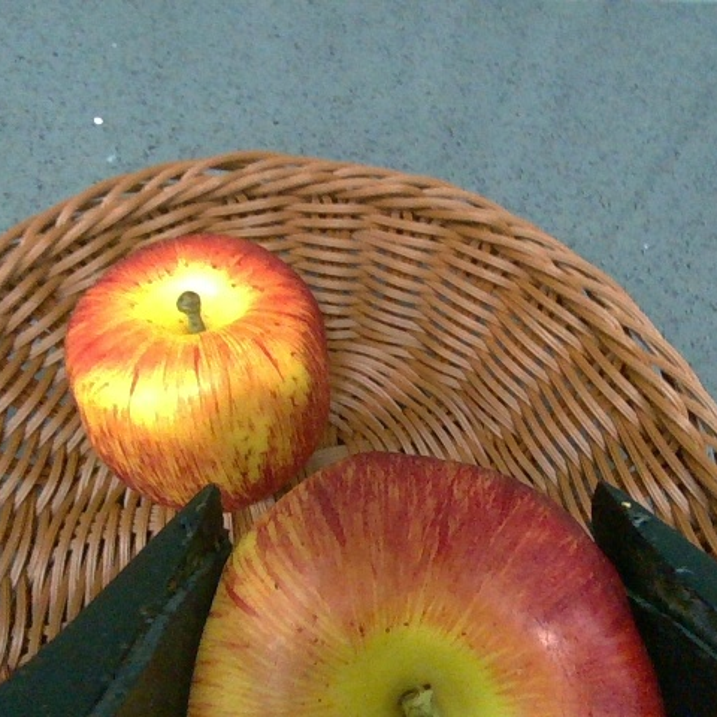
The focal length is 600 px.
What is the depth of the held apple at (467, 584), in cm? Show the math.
True size ~ 5.5 cm
Opposite edges: (220, 584), (622, 584)
Size in the image = 622 - 220 = 402 px
Distance from the camera = focal length * true size / size in the image = 600 * 5.5 / 402 = 8.2 cm
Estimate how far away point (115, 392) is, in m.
0.14
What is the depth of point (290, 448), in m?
0.15
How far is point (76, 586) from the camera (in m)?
0.18
